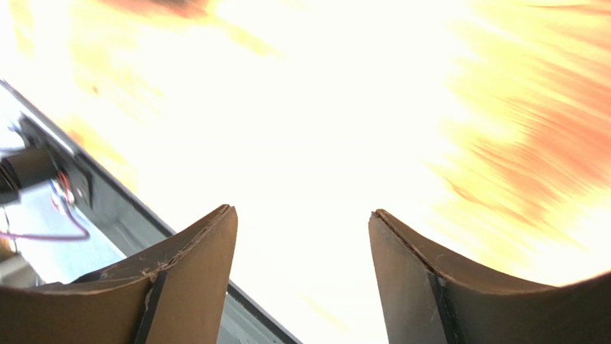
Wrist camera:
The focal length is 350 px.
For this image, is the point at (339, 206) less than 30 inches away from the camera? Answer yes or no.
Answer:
Yes
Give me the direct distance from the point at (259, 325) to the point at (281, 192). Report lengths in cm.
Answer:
19.4
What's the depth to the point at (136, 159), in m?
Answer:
0.428
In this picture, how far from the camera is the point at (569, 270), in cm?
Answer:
19.9
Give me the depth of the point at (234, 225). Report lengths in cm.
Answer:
15.1
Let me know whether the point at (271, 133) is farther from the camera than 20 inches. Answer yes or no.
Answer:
No
